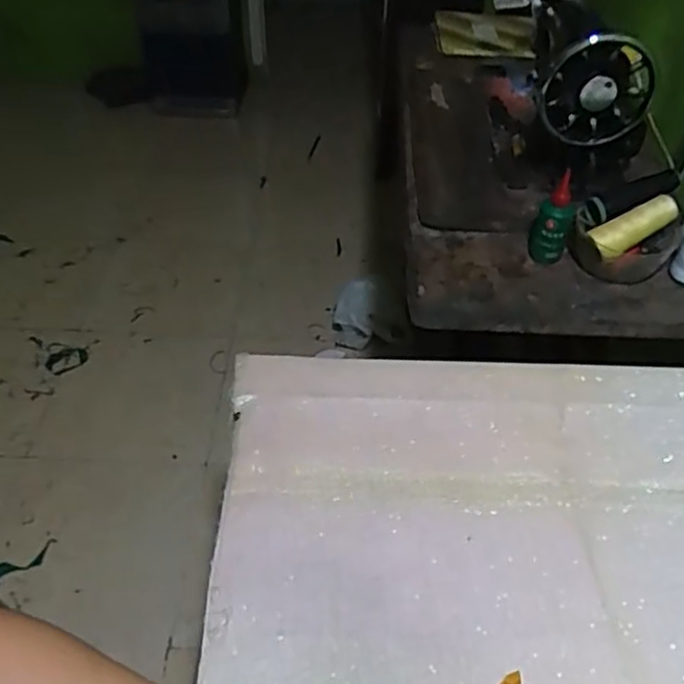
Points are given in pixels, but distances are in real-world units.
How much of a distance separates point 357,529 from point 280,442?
11.9cm

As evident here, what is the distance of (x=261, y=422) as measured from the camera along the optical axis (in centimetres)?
70.0

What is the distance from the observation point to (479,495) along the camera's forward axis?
64.6 centimetres

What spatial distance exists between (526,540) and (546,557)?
22 mm

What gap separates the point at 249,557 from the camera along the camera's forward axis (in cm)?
59.7

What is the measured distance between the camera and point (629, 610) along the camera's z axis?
564 mm

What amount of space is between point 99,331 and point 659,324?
4.501 feet

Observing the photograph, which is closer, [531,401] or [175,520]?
[531,401]

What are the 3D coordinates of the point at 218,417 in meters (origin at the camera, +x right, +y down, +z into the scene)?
(-0.279, 0.170, 1.592)

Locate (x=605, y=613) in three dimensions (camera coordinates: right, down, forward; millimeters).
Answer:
(211, 218, 562)

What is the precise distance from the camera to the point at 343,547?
2.003 ft

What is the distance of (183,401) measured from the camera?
1640mm

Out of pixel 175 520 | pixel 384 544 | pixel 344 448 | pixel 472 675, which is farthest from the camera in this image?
pixel 175 520

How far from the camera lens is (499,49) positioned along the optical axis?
1221mm

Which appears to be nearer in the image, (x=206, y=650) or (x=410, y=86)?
(x=206, y=650)

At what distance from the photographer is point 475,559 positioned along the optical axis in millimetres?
600

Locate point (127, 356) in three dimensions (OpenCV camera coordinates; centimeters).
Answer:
(-53.2, 3.6, 174.7)

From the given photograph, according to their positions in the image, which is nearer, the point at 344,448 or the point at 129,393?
the point at 344,448

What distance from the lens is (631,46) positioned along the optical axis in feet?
2.589

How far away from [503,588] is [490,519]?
2.59 inches

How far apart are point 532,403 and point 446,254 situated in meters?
0.252

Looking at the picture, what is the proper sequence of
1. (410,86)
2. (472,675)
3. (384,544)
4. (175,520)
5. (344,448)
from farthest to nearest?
(175,520) > (410,86) > (344,448) > (384,544) > (472,675)

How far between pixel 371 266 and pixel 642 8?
2.743ft
